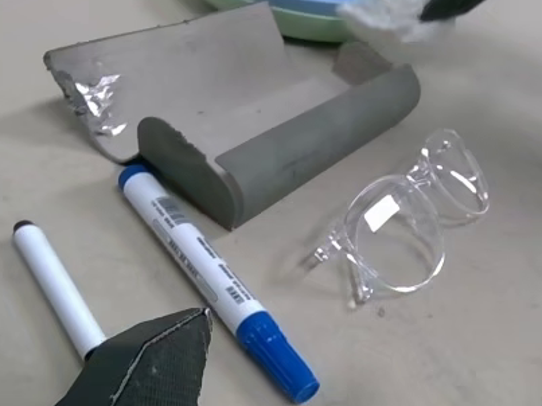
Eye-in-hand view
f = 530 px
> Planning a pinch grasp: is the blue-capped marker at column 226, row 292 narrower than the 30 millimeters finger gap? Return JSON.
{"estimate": true}
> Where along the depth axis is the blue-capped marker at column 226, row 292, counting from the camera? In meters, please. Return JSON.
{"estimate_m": 0.15}
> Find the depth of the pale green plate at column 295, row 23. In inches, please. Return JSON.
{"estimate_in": 11}
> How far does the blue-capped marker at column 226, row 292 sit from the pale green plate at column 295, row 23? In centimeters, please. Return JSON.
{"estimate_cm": 20}
